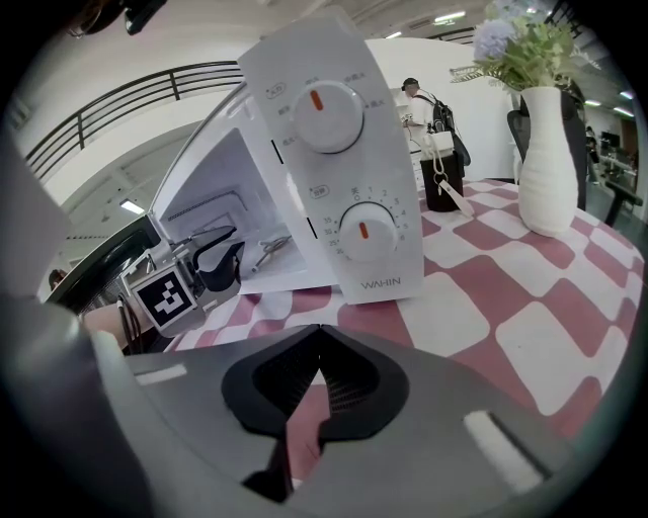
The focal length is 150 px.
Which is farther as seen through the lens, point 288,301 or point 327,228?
point 288,301

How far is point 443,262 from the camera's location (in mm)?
159

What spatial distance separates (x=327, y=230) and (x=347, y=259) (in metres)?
0.030

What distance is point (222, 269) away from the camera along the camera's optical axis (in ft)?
0.642

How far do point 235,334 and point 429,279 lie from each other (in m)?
0.276

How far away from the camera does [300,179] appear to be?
95 mm

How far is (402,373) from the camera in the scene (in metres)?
0.051

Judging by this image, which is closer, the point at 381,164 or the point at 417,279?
the point at 381,164

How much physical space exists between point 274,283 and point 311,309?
70mm

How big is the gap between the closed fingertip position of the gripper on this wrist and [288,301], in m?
0.126

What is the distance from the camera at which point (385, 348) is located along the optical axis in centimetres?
7.3

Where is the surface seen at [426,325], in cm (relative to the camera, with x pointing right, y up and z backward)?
(9.3, -6.4, -11.6)

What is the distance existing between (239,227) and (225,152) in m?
0.327

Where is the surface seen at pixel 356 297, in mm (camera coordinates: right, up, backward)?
(32, -43, -146)

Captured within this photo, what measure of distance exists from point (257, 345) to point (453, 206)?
1.149 ft

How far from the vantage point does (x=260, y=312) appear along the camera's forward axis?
0.224 m

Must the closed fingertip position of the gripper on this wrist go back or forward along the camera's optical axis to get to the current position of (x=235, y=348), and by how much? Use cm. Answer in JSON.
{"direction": "back", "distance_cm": 3.9}

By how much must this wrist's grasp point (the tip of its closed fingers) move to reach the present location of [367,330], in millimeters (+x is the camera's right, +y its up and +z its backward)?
(49, -22, -32)

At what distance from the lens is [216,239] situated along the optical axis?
20.5 cm

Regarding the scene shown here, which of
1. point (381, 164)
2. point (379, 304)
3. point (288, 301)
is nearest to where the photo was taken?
point (381, 164)

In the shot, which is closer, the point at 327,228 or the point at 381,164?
the point at 381,164

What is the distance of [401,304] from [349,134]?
0.154m

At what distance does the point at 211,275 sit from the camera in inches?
7.00

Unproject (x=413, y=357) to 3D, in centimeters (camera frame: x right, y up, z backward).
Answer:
(4.5, -5.2, -6.2)

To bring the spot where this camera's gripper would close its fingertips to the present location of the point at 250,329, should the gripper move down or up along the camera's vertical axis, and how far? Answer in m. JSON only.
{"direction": "down", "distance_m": 0.057}

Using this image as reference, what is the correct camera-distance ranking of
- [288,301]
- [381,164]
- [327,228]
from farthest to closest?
[288,301] → [327,228] → [381,164]

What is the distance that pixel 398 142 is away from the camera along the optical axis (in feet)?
0.228
